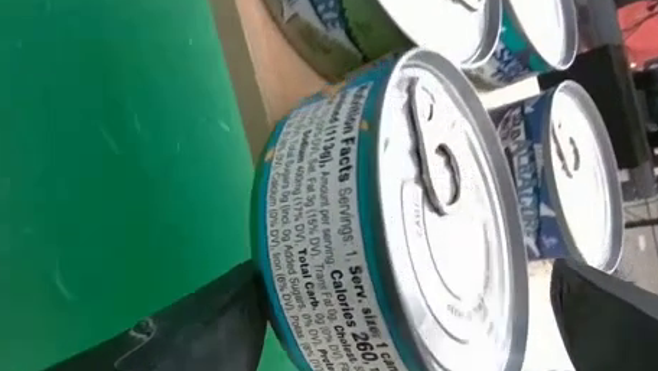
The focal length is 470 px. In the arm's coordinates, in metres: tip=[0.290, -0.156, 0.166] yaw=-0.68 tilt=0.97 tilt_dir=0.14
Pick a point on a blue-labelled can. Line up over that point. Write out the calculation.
Blue-labelled can: at (387, 237)
Going straight down, the gripper lands at: (422, 282)
Error right in the picture ≈ -0.024 m
Error up in the picture ≈ 0.005 m
Picture right, in the arm's axes = (cos(yaw), sin(yaw)) = (cos(-0.68), sin(-0.68)) = (0.778, -0.629)
Picture up, in the arm's axes = (-sin(yaw), cos(yaw)) = (0.629, 0.778)
Move = error right × picture right + error up × picture up = -0.024 × (0.778, -0.629) + 0.005 × (0.629, 0.778) = (-0.016, 0.019) m
Goal = tip + move = (0.290, -0.156) + (-0.016, 0.019) = (0.274, -0.137) m
Length of the move = √((-0.016)² + 0.019²) = 0.025 m
Lined up already (within 0.02 m)? 0.025 ≥ 0.02, so no
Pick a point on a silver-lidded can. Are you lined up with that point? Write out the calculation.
Silver-lidded can: at (365, 2)
Going straight down, the gripper lands at: (422, 282)
Error right in the picture ≈ -0.019 m
Error up in the picture ≈ 0.065 m
Picture right, in the arm's axes = (cos(yaw), sin(yaw)) = (cos(-0.68), sin(-0.68)) = (0.778, -0.629)
Picture up, in the arm's axes = (-sin(yaw), cos(yaw)) = (0.629, 0.778)
Move = error right × picture right + error up × picture up = -0.019 × (0.778, -0.629) + 0.065 × (0.629, 0.778) = (0.026, 0.063) m
Goal = tip + move = (0.290, -0.156) + (0.026, 0.063) = (0.316, -0.093) m
Length of the move = √(0.026² + 0.063²) = 0.068 m
Lined up (within 0.02 m)? 0.068 ≥ 0.02, so no
